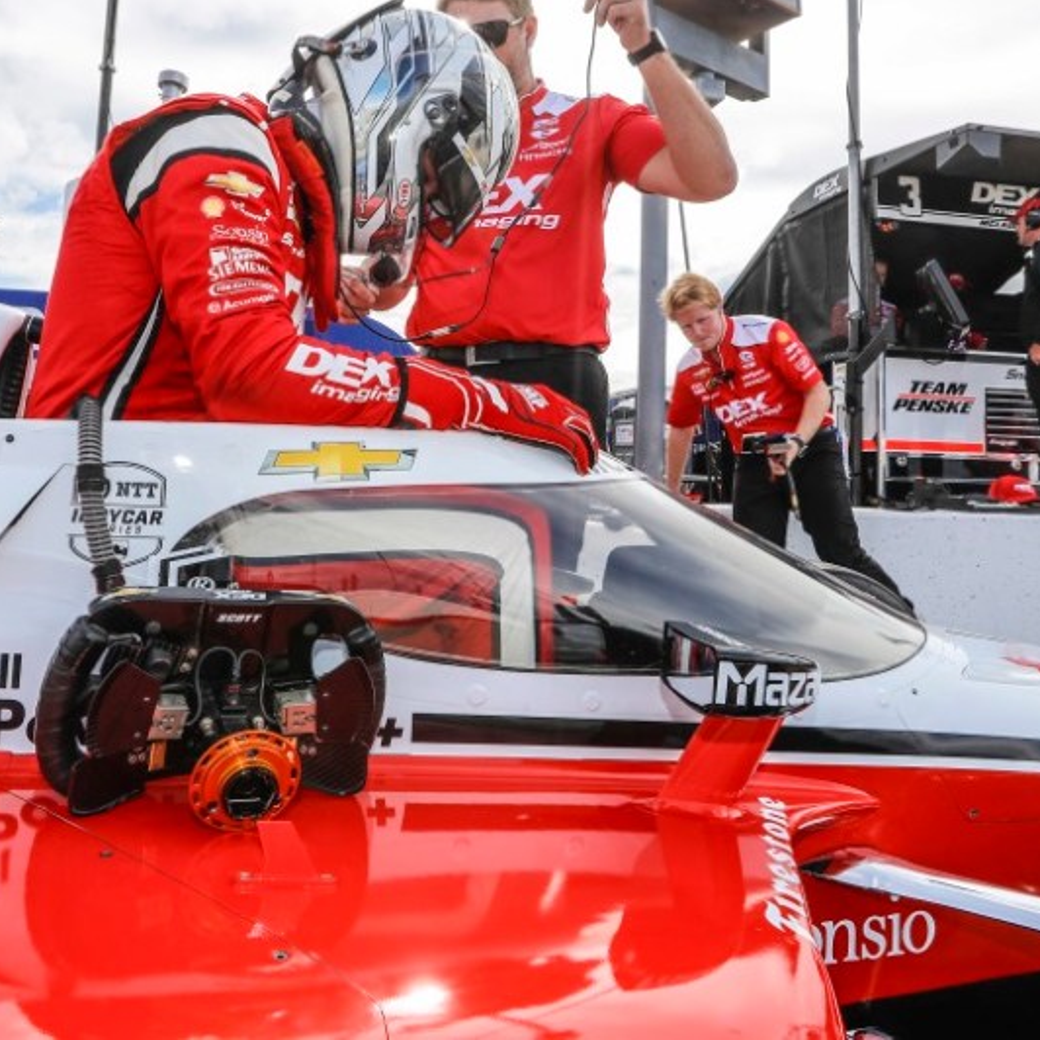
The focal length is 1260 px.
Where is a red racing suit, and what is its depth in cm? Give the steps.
Location: (202, 280)
Edge pixels: (135, 120), (264, 421)
Apparent size = sqrt((264 - 135)**2 + (421 - 120)**2) = 327 px
Physical size ~ 34.9 cm
Depth = focal length * physical size / apparent size = 1260 * 34.9 / 327 = 134.5 cm
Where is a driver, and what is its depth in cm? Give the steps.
Location: (280, 237)
Edge pixels: (30, 393), (515, 124)
Apparent size = sqrt((515 - 30)**2 + (393 - 124)**2) = 555 px
Physical size ~ 60.2 cm
Depth = focal length * physical size / apparent size = 1260 * 60.2 / 555 = 136.7 cm
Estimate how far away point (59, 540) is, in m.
1.199
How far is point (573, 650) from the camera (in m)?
1.236
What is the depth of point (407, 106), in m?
1.526
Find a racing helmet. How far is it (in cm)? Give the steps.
Location: (401, 128)
Edge pixels: (386, 4), (407, 276)
Apparent size = sqrt((407 - 386)**2 + (276 - 4)**2) = 273 px
Physical size ~ 33.3 cm
Depth = focal length * physical size / apparent size = 1260 * 33.3 / 273 = 153.7 cm
